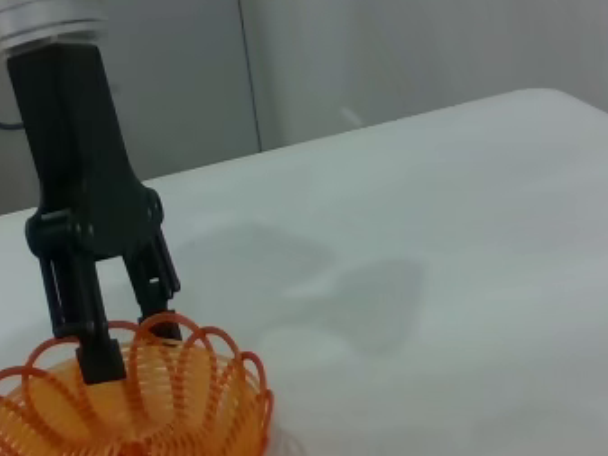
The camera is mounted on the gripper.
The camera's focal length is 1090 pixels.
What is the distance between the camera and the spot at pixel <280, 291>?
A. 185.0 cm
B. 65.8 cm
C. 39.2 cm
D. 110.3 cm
B.
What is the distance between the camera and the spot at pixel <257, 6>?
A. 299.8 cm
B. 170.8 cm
B.
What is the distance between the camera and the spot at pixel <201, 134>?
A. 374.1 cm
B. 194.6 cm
B.
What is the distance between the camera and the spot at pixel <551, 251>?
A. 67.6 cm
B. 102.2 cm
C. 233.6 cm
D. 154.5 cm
A.
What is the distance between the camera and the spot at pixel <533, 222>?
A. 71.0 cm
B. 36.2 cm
A.
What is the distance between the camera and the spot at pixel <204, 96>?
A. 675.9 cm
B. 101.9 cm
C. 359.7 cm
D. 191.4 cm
D.
